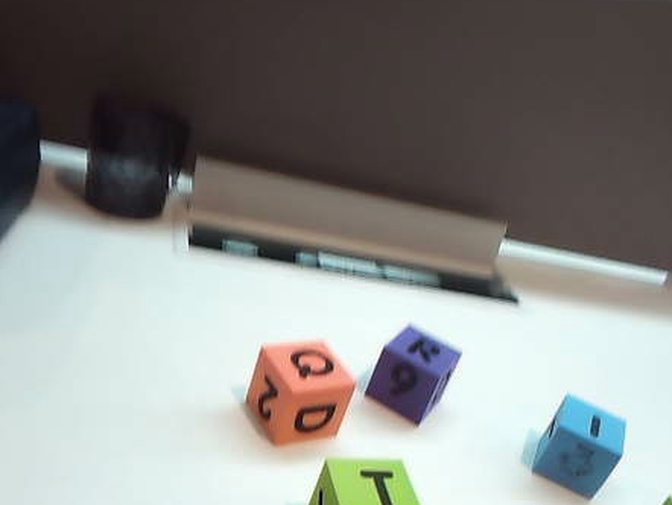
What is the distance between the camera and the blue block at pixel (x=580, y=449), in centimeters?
I'd say 51.0 cm.
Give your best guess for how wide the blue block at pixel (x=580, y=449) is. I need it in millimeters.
About 52 mm.
